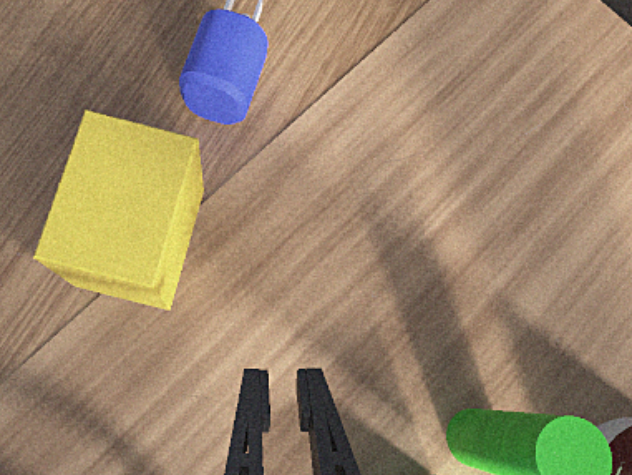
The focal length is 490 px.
Depth reading at the point at (194, 281)? Roughly is fine. Say it as you would aloud.
Answer: Two hundred one millimetres
Please verify whether the lens is less than 300 millimetres from the cylinder near (533, 449). Yes or no?
Answer: Yes
Please tell me the depth of the plug near (224, 63) as seen from the camera. Roughly is fine. Say it as you would aloud.
Answer: Two hundred millimetres
What distance is the point at (179, 20) from the camera at? Roughly is fine. Say it as you would aloud.
Answer: Two hundred thirty-nine millimetres
Tell me the distance from the viewpoint to the point at (161, 278). Roughly is fine. Say it as you would aloud.
Answer: One hundred sixty-one millimetres
